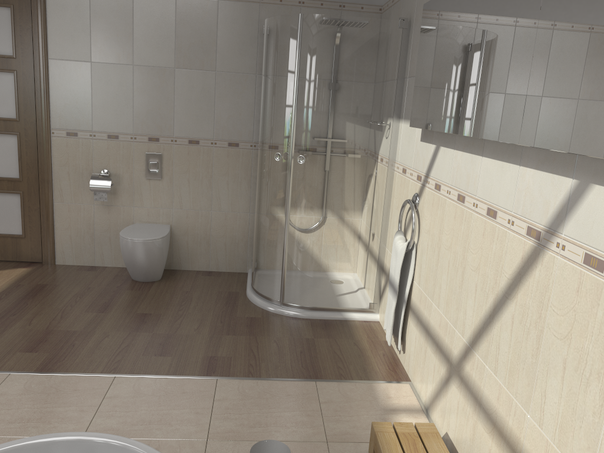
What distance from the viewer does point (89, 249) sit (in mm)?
4159

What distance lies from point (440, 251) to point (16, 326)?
2.44m

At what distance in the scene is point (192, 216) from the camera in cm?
416

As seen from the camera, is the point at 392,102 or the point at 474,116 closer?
the point at 474,116

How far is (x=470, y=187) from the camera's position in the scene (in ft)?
6.91

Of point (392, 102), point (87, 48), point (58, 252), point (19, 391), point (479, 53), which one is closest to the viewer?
point (479, 53)

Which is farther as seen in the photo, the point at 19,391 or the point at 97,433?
the point at 19,391

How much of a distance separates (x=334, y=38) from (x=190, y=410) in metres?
2.19

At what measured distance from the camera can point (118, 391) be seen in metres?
2.46

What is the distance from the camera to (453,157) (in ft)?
7.60

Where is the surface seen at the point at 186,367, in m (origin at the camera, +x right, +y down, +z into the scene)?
(-0.60, 0.74, 2.72)

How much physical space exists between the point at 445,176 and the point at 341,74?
109 centimetres

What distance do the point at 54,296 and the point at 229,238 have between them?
134 cm

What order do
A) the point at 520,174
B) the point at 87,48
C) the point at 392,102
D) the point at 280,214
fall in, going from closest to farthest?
the point at 520,174 → the point at 392,102 → the point at 280,214 → the point at 87,48

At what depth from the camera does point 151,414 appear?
2304mm

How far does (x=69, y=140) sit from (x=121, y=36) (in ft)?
2.86

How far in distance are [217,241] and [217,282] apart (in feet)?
1.19

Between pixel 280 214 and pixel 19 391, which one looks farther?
pixel 280 214

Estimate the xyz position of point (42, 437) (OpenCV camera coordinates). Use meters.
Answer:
(-1.02, 0.84, 2.07)

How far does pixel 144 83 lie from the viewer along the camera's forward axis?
12.8 feet

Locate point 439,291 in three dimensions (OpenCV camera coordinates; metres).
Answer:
(0.63, 0.30, 2.40)

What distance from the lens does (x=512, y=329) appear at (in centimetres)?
171

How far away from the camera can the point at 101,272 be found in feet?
13.3
